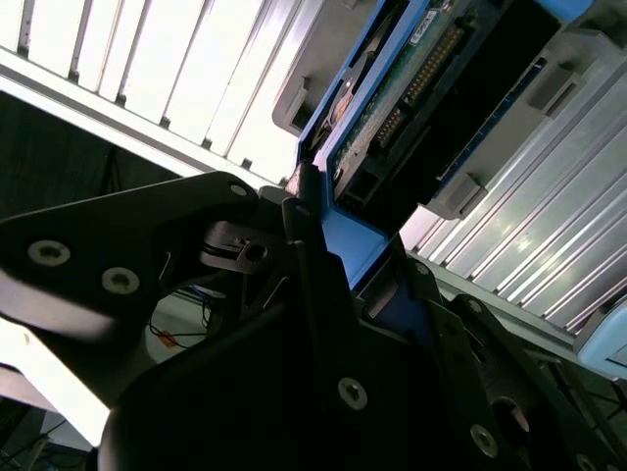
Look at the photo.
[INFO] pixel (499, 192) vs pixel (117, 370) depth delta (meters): 0.31
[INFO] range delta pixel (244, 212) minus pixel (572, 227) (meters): -0.29
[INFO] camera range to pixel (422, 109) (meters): 0.11
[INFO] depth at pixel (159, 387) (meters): 0.06
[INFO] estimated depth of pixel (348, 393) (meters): 0.07
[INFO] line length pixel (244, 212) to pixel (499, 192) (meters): 0.34
